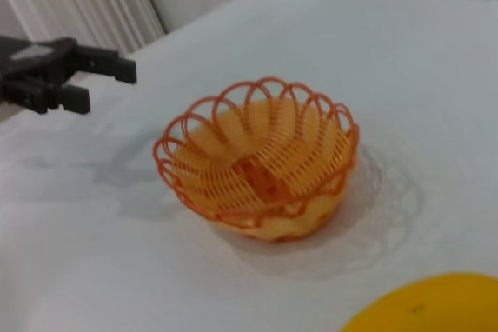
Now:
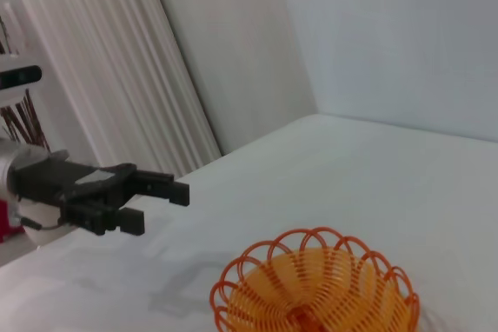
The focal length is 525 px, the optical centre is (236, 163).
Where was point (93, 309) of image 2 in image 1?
[38, 183]
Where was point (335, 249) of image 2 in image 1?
[280, 99]
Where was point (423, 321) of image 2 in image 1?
[364, 156]
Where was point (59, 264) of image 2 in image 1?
[2, 147]
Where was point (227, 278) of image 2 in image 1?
[171, 134]
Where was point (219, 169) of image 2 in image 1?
[166, 47]
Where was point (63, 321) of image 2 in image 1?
[7, 196]
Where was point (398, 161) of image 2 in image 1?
[348, 22]
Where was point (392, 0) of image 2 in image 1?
out of view
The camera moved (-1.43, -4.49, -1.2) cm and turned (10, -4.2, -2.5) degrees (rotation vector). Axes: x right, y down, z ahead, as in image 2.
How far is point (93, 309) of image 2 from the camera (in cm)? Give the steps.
In image 1: (38, 183)
Lens distortion: small
Without the rotation = (38, 183) rotated by (-10, 4.2, 2.5) degrees = (75, 267)
Shift in y = 267 - 309 = -42 px
Pixels from centre = 267 - 163 = 104 px
Depth = (focal length · move down - pixels from centre · move ahead) / shift = (525 · (-4.49) - 104 · (-1.2)) / (-42) = (-2357.25 - (-124.8)) / (-42) = -2232.45 / (-42) = 53.2 cm
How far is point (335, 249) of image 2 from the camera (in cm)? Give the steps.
In image 1: (280, 99)
Lens distortion: small
Without the rotation = (280, 99) rotated by (-10, 4.2, 2.5) degrees = (320, 194)
Shift in y = 194 - 249 = -55 px
Pixels from centre = 194 - 163 = 31 px
Depth = (focal length · move down - pixels from centre · move ahead) / shift = (525 · (-4.49) - 31 · (-1.2)) / (-55) = (-2357.25 - (-37.2)) / (-55) = -2320.05 / (-55) = 42.2 cm
